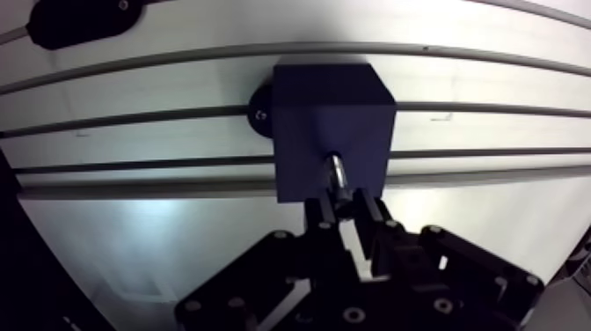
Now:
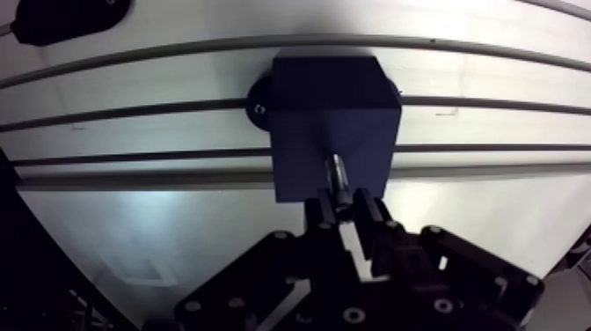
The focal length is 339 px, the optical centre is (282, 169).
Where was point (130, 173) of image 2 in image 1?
[132, 182]
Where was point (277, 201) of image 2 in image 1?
[278, 201]
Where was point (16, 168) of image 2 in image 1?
[17, 176]
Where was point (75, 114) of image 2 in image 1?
[80, 121]
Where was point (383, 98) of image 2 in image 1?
[378, 95]
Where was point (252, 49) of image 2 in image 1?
[255, 56]
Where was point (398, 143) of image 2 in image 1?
[394, 148]
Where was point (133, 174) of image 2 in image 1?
[135, 183]
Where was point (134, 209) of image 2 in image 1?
[135, 219]
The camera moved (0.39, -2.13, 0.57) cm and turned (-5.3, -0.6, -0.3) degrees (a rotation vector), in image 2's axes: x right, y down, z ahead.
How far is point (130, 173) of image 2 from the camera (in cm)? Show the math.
Match in image 1: (132, 182)
Lens distortion: too large to triangulate
Estimated depth ≈ 31.0 cm
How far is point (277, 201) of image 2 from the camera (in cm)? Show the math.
Match in image 1: (278, 201)
Lens distortion: small
Corrected for the turn = (278, 201) rotated by (5.3, 0.6, 0.3) degrees = (281, 170)
Disparity in y = 170 − 201 = -31 px
Pixels from centre = 170 − 169 = 1 px
Depth = (focal length × move down − pixels from centre × move ahead) / disparity = (339 × (-2.13) − 1 × 0.57) / (-31) = (-722.07 − 0.57) / (-31) = -722.64 / (-31) = 23.3 cm
